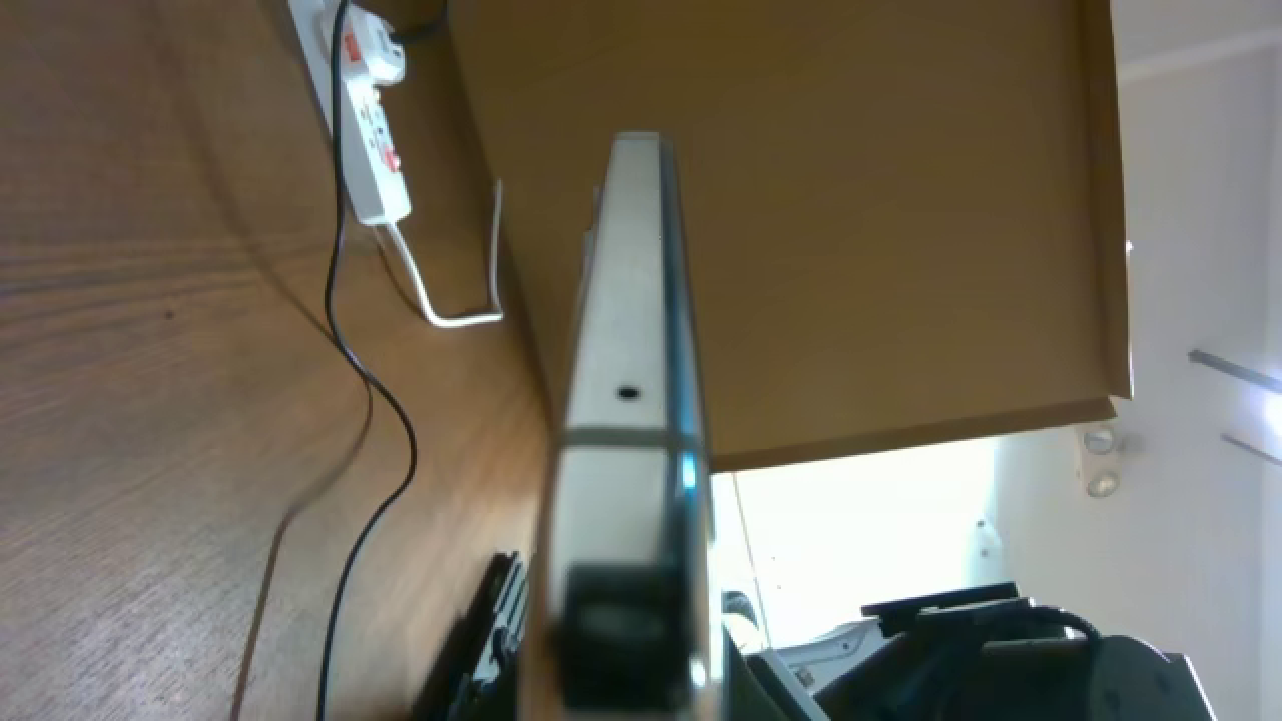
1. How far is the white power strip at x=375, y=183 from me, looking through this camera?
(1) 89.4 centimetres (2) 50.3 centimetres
2
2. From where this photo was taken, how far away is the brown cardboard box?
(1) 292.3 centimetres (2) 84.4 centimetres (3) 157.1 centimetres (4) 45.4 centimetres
2
